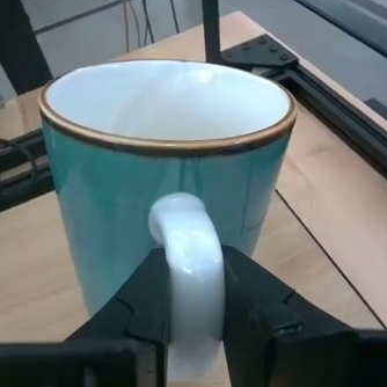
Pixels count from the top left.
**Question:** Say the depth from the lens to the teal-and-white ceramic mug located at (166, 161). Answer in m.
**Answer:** 0.102 m

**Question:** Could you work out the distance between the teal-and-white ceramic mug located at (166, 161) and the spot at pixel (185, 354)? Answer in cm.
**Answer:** 4.9 cm

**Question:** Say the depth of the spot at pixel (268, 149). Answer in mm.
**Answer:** 114 mm

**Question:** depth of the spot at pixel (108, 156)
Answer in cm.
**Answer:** 10.3 cm

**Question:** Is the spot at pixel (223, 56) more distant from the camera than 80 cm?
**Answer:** no

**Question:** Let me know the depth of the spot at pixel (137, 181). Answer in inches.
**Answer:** 4.2 in

